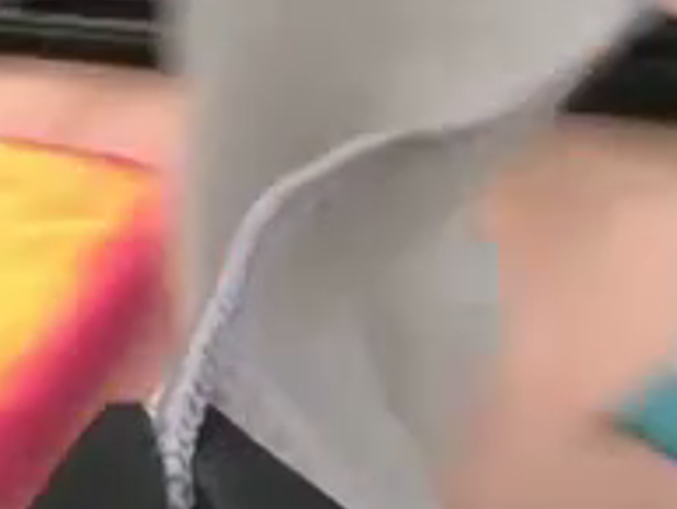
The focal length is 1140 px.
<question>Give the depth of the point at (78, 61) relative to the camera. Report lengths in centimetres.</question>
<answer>The point at (78, 61) sits about 75.9 cm away.</answer>
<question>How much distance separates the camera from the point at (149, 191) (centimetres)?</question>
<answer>54.3 cm.</answer>
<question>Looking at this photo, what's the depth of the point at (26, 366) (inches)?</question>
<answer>Its depth is about 18.5 in.</answer>
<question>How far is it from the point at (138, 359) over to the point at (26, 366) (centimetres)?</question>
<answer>Looks like 8.8 cm.</answer>
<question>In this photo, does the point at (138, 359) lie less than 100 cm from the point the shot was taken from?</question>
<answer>yep</answer>
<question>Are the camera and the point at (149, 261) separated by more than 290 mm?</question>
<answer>yep</answer>
